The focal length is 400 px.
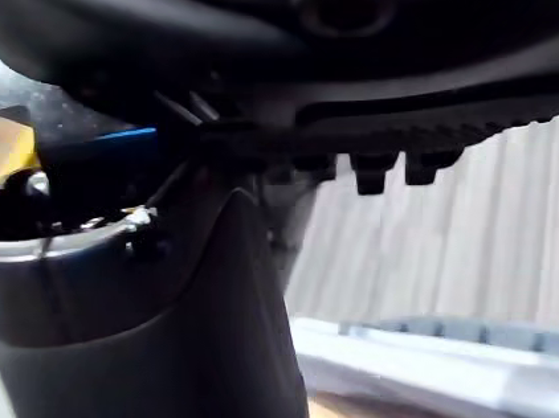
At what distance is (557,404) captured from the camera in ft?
0.379

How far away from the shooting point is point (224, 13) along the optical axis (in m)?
0.050

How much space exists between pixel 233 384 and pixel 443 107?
56 millimetres

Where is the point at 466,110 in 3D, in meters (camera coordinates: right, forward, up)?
(0.030, 0.063, 0.016)

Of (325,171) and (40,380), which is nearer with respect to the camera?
(40,380)

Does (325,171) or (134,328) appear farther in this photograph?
(325,171)

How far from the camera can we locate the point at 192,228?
0.189 ft

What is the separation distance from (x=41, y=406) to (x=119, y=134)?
4.1cm

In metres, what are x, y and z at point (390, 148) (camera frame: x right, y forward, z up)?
(0.021, 0.074, 0.011)

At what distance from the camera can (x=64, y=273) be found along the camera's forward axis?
5.1cm

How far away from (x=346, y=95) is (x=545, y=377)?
0.397ft

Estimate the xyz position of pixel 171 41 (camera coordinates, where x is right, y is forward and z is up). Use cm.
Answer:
(-1.4, 5.2, 2.1)

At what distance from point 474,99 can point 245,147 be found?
0.037m

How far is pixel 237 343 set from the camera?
0.215ft

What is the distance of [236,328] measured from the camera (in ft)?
0.214

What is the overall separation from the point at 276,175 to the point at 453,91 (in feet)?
0.109

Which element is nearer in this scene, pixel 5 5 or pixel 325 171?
pixel 5 5

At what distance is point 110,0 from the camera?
48mm

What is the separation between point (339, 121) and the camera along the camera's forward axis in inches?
2.59

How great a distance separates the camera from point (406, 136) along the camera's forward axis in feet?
0.229
